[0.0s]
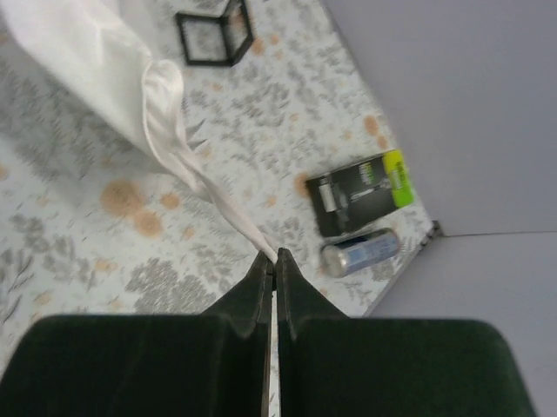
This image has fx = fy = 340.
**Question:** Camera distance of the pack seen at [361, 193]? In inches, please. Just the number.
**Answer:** 21

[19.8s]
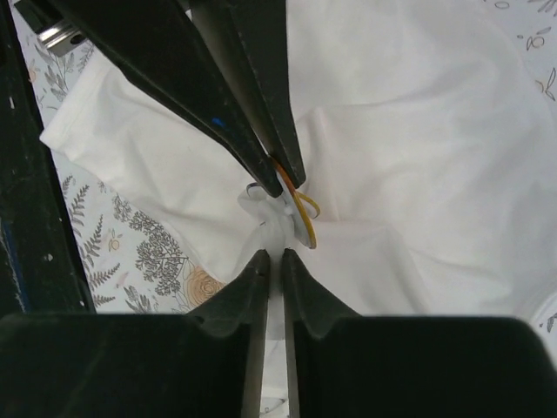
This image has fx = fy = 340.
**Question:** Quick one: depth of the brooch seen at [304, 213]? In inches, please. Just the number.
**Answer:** 5

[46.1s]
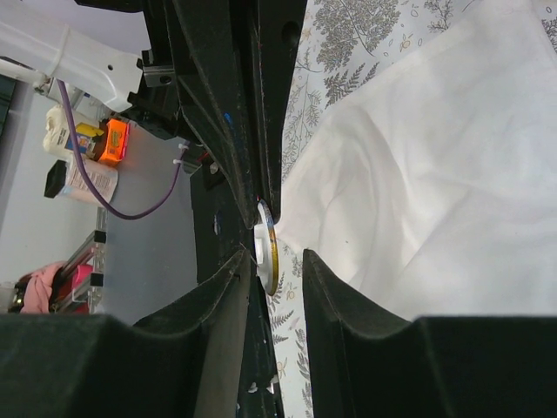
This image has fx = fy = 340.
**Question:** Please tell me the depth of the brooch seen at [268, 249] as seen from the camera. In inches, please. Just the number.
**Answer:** 5

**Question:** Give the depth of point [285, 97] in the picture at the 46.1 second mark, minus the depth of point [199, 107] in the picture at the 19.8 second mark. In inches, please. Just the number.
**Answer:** 2

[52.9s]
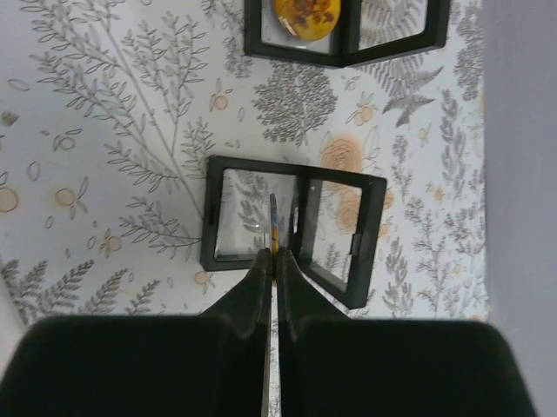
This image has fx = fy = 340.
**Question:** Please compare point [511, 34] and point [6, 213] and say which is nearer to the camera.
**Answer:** point [6, 213]

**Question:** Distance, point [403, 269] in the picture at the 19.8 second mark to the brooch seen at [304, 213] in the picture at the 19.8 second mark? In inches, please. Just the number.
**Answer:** 4

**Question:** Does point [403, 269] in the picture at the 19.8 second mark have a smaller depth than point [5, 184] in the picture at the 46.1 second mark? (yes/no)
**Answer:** yes

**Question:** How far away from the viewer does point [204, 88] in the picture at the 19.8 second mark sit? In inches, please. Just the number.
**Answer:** 4

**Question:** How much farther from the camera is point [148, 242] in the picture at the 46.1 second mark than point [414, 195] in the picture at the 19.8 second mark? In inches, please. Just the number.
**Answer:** 17

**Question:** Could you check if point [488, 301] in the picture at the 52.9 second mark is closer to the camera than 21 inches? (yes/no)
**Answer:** yes

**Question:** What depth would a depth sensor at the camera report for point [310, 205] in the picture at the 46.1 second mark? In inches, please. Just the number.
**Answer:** 14

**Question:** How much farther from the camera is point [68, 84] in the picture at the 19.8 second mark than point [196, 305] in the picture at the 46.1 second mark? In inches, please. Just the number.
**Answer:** 8

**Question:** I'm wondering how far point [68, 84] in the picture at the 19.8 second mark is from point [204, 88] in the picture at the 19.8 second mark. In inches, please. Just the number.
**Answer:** 11

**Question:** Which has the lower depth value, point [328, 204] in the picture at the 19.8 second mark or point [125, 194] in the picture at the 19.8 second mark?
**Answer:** point [328, 204] in the picture at the 19.8 second mark

